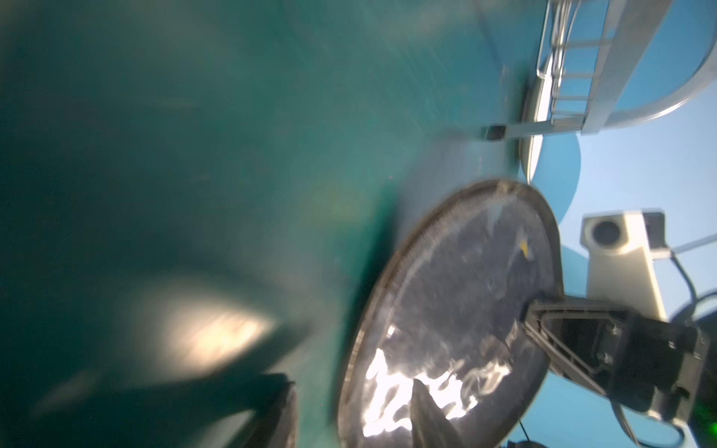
Input: Please tell me the depth of the spot at pixel (533, 133) as seen from the camera. I need it in mm.
Output: 254
Input: In this picture, how far from the camera is the spot at pixel (228, 192) in mm?
Output: 65
Input: Could you estimate how much farther the spot at pixel (509, 376) is from the camera than the spot at pixel (444, 40) in mm?
Output: 50
Input: Distance from camera: which is greater, the spot at pixel (586, 364) or the spot at pixel (213, 347)?
Output: spot at pixel (586, 364)
